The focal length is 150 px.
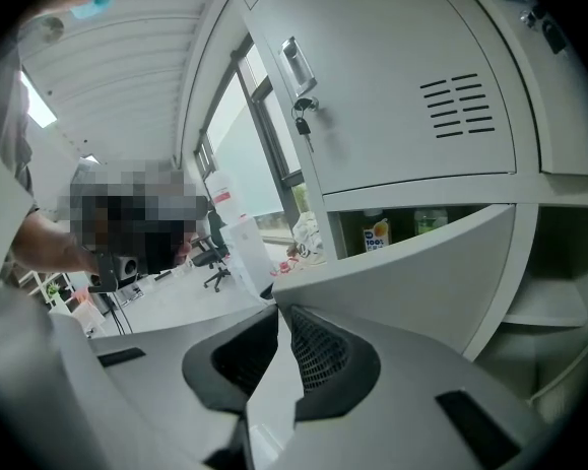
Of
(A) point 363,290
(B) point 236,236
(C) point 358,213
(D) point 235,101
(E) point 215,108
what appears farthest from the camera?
(E) point 215,108

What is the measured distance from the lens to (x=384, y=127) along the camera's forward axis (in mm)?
147

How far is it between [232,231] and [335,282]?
52.42 inches

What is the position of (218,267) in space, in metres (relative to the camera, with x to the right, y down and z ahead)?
(-1.178, 0.516, 2.238)

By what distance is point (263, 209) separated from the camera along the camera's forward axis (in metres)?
2.048

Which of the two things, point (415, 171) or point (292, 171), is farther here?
point (292, 171)

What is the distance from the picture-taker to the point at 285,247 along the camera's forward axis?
5.669ft

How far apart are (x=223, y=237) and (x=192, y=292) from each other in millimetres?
1481

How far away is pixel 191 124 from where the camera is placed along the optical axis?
202.5 centimetres

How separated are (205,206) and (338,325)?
156mm

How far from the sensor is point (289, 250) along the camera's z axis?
1.333 metres

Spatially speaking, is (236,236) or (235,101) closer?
(236,236)

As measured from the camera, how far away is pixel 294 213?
1.510m

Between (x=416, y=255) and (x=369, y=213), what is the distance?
0.232 meters

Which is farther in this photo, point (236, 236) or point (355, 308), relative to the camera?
point (236, 236)

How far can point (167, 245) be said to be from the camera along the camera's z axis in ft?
0.483

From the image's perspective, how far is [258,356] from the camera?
0.077m

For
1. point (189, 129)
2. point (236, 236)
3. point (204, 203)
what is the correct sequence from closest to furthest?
point (204, 203) → point (236, 236) → point (189, 129)

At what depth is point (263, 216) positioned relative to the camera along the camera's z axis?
214.6 centimetres

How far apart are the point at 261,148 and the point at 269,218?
908mm

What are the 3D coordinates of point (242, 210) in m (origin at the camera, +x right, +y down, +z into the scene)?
(-0.497, -0.235, 1.420)

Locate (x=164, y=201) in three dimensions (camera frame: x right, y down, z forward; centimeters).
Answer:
(-12.0, -3.1, 11.4)

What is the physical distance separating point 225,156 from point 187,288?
2.369 m
